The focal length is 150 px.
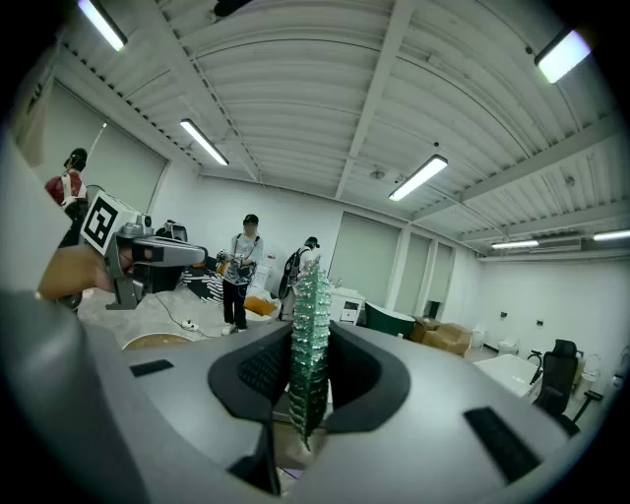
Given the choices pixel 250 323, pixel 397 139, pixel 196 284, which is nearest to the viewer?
pixel 397 139

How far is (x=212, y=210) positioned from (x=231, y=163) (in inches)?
50.37

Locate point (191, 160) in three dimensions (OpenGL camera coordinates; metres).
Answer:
(-3.211, 2.261, -2.749)

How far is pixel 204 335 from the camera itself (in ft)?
4.89

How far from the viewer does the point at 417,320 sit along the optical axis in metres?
2.81

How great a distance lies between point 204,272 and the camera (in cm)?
270.2

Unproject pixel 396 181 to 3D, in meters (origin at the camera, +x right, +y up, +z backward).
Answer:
(1.393, 1.191, -2.283)

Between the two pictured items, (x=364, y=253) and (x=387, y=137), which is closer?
(x=387, y=137)

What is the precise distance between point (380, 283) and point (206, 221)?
470.7cm

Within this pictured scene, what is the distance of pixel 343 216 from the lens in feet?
11.54

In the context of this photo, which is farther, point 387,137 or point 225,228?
point 225,228

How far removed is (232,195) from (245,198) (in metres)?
0.38

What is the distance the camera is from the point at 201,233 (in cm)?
322.4

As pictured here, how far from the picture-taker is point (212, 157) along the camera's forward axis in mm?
2666

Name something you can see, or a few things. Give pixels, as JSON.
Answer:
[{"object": "cloth", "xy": [310, 324]}]

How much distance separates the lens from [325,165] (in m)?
2.44

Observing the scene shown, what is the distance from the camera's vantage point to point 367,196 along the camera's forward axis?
311.8 cm

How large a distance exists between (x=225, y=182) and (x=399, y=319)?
17.150 feet
